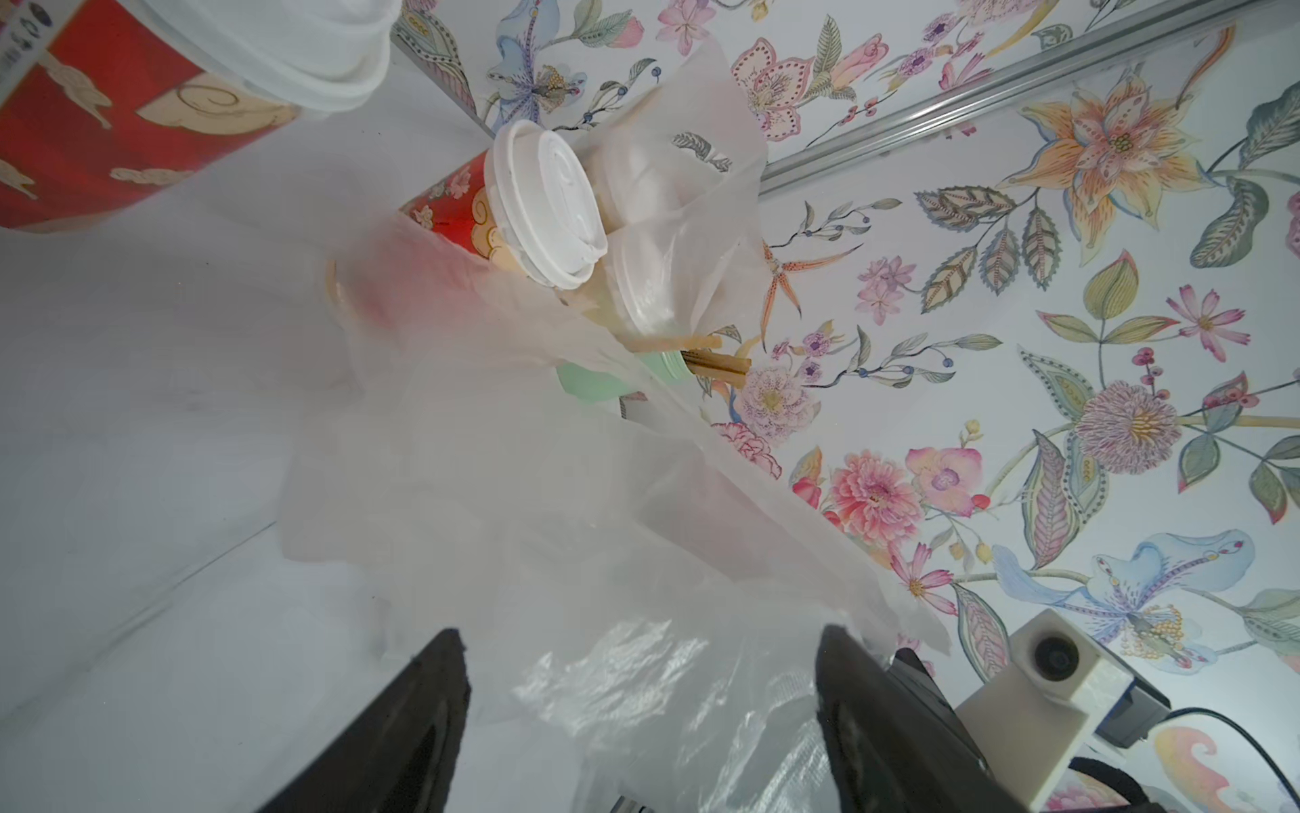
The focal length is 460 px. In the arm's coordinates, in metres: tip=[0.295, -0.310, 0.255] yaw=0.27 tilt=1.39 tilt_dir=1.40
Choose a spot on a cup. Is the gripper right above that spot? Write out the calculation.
Cup: at (512, 207)
Going straight down, the gripper lands at: (62, 697)
Error right in the picture: about -0.003 m
Error up in the picture: about 0.188 m
Picture right, in the arm's axes = (cos(yaw), sin(yaw)) = (cos(0.27), sin(0.27)) = (0.964, 0.267)
Picture up, in the arm's axes = (-sin(yaw), cos(yaw)) = (-0.267, 0.964)
Move = error right * picture right + error up * picture up = -0.003 * (0.964, 0.267) + 0.188 * (-0.267, 0.964) = (-0.053, 0.180) m
Goal = tip + move = (0.295, -0.310) + (-0.053, 0.180) = (0.242, -0.130) m
Distance to move = sqrt((-0.053)^2 + 0.180^2) = 0.188 m
Lined up (within 0.02 m)? 0.188 >= 0.02, so no
